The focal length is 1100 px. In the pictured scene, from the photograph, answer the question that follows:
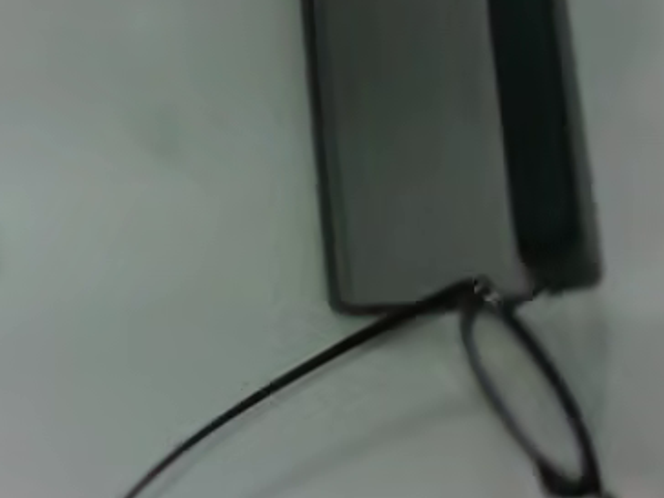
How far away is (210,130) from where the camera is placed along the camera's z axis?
1.210 feet

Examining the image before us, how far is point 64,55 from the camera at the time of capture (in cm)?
36.6

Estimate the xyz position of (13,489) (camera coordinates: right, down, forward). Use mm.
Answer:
(-97, 73, 331)

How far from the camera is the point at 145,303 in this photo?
1.154 ft

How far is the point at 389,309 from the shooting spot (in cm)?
35.9

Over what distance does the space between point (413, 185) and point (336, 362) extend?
0.064 metres

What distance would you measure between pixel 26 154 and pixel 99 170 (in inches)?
0.94

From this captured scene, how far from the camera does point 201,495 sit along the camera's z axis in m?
0.340

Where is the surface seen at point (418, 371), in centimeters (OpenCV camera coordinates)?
(2.8, 4.0, 36.2)

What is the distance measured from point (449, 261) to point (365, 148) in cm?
4.7

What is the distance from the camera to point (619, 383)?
0.370 meters

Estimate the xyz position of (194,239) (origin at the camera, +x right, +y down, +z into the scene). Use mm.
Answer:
(-45, -3, 359)

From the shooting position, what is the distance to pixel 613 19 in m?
0.399

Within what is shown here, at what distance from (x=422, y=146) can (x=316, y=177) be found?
37 mm

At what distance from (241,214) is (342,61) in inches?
2.43

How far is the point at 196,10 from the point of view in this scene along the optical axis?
0.377 metres

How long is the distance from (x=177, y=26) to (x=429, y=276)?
4.72 inches

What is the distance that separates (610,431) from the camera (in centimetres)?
36.6
